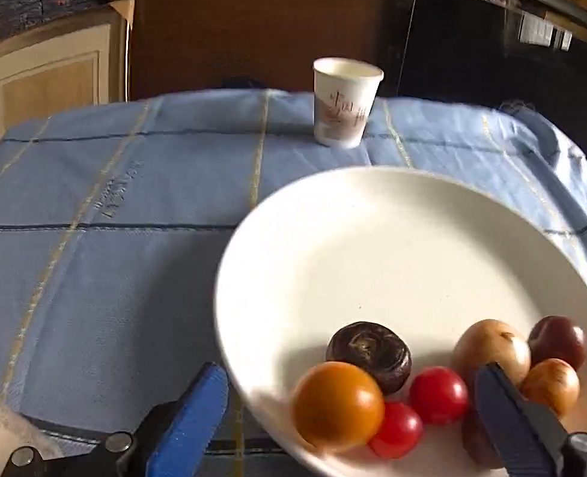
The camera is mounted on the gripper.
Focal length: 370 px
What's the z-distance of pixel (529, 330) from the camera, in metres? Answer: 0.212 metres or so.
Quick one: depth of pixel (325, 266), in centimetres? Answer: 24.7 centimetres from the camera.
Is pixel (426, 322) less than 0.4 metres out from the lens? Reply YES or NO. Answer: YES
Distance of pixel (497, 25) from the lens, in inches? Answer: Its depth is about 35.9 inches.
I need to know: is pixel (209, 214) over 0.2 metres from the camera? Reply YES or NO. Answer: YES
